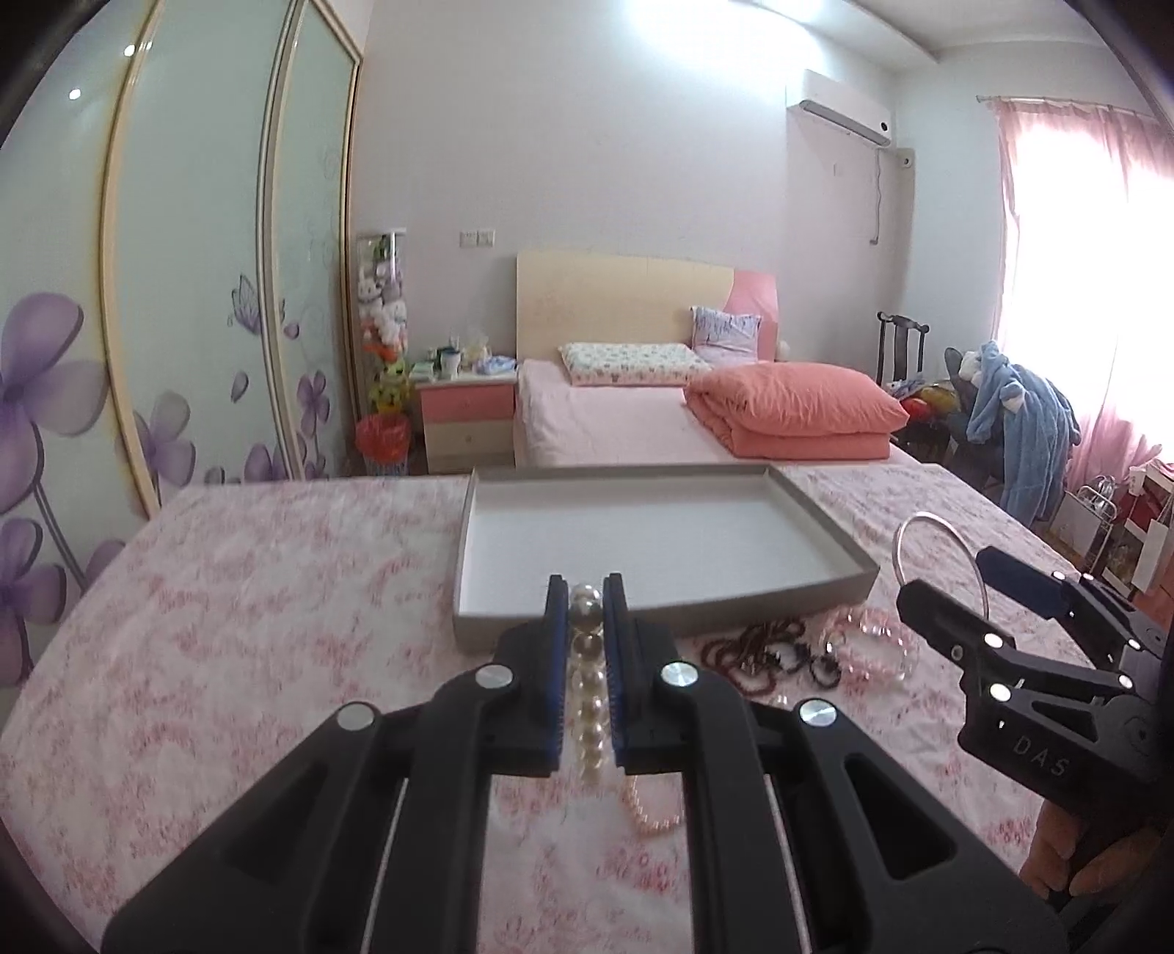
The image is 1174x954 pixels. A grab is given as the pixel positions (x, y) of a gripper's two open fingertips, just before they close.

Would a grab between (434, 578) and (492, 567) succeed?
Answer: Yes

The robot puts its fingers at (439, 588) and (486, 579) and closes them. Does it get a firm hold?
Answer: Yes

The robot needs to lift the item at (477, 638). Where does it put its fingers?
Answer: [[445, 578], [482, 571]]

